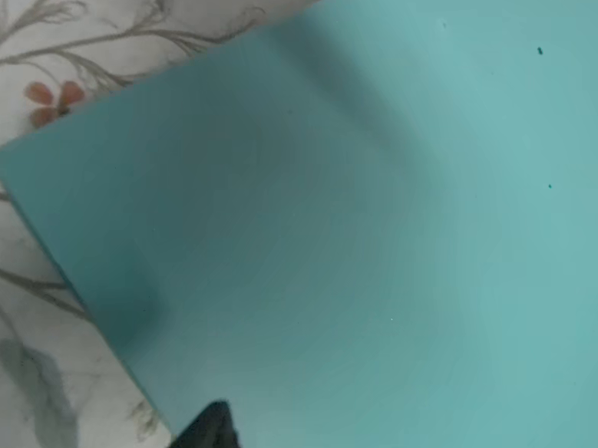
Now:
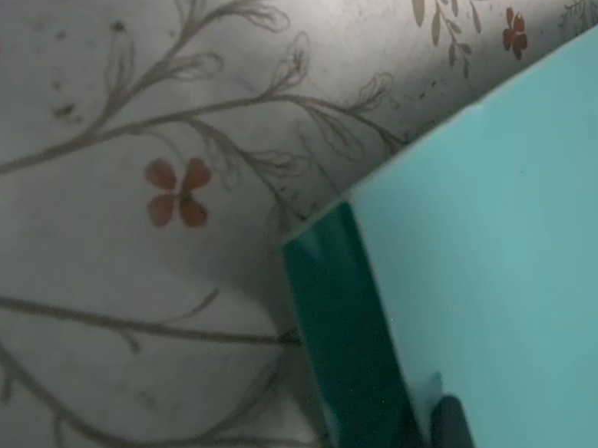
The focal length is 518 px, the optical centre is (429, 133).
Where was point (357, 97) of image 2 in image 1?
[226, 28]
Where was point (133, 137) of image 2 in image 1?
[12, 66]
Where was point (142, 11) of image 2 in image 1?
out of view
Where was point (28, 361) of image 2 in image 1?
out of view
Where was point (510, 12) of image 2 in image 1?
out of view
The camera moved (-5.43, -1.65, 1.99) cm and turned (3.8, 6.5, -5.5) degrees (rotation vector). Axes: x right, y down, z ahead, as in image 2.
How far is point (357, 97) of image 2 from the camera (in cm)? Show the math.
In image 1: (226, 28)
Lens distortion: small, but non-square pixels can throw off triangulation
Depth ≈ 12.1 cm
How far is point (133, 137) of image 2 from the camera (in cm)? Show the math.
In image 1: (12, 66)
Lens distortion: small
Corrected for the turn = (12, 66) rotated by (-3.8, -6.5, 5.5) degrees = (-82, 49)
Disparity in x = -82 − 133 = -215 px
Pixels from centre = -82 − 429 = -511 px
Depth = (focal length × move right − pixels from centre × move ahead) ÷ disparity = (518 × (-5.43) − (-511) × 1.99) ÷ (-215) = (-2812.74 − (-1016.89)) ÷ (-215) = -1795.85 ÷ (-215) = 8.4 cm
